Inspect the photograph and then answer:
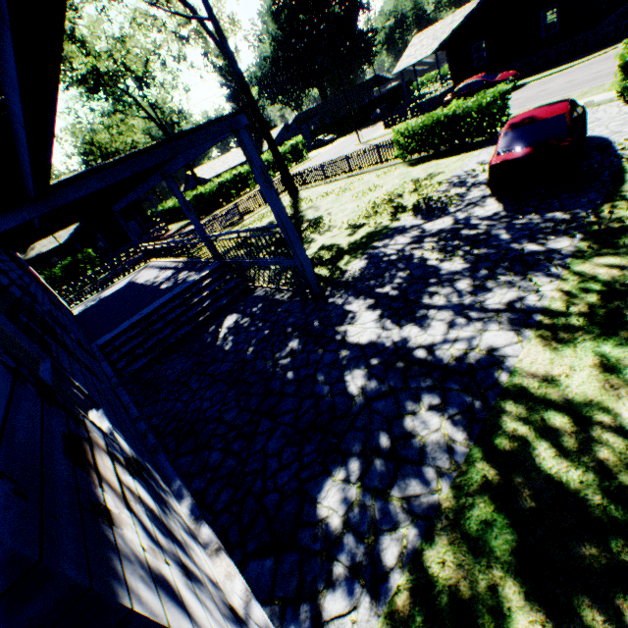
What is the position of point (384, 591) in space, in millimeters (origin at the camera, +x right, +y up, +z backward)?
(650, -2567, -2908)

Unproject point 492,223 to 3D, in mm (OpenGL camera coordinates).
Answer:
(4391, 2238, -7742)

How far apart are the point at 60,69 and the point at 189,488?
5.13 metres

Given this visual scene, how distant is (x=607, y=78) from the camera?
14.2 m

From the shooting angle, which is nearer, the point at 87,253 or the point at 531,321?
the point at 531,321

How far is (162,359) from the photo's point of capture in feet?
30.2

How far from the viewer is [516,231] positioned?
22.9ft

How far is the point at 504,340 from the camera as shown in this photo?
15.3ft

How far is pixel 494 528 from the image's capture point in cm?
296

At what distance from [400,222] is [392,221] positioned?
494 mm

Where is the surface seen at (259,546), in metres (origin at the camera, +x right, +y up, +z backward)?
(-0.64, -2.74, -3.71)

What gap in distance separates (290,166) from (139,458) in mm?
47588

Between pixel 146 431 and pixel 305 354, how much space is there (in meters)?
3.07

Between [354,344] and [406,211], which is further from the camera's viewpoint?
[406,211]

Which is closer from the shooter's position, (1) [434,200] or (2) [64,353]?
(2) [64,353]

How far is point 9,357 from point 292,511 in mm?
3301

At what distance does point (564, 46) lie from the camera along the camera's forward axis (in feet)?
77.8

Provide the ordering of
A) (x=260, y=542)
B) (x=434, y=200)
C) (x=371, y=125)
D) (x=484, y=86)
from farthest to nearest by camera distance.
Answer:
(x=371, y=125), (x=484, y=86), (x=434, y=200), (x=260, y=542)

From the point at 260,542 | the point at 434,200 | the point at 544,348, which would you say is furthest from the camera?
the point at 434,200

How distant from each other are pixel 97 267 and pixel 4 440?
37454 mm

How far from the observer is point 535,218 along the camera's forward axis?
7105 mm

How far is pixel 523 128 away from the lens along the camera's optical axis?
780cm

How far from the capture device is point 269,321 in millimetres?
8375
